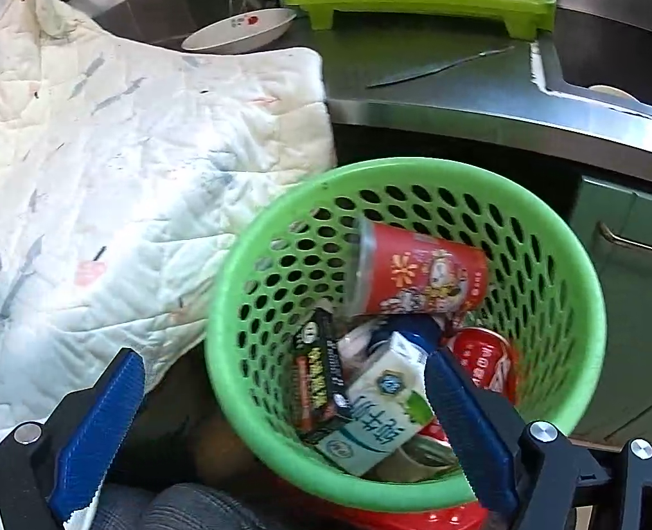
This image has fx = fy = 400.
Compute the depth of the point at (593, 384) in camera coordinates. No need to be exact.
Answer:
18 cm from the camera.
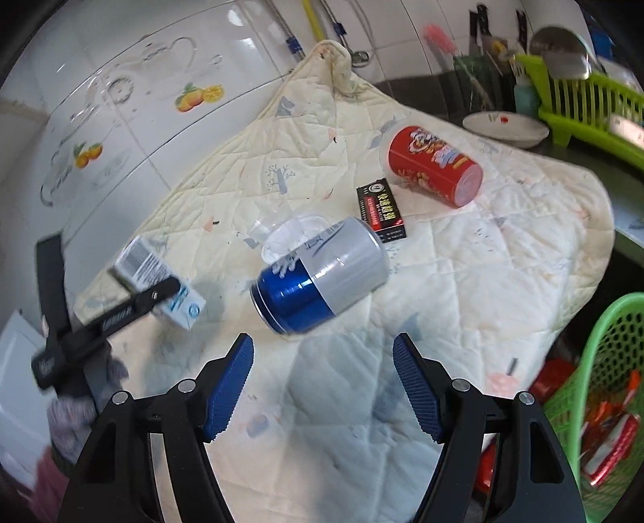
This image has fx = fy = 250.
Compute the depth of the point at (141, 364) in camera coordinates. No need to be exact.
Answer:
29 cm from the camera.
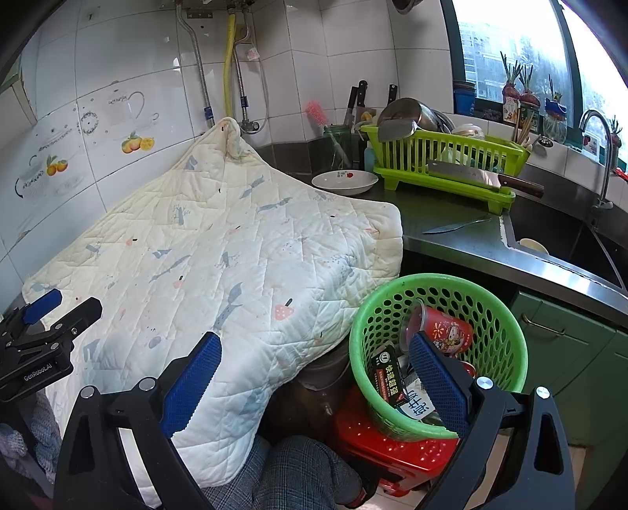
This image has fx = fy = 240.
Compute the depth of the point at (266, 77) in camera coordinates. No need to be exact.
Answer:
66 cm from the camera.
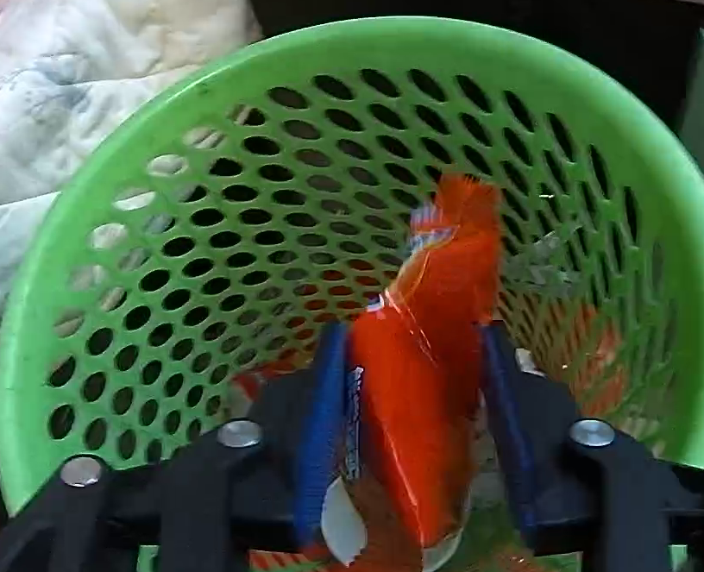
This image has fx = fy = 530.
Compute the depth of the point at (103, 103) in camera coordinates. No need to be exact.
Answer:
27 cm from the camera.
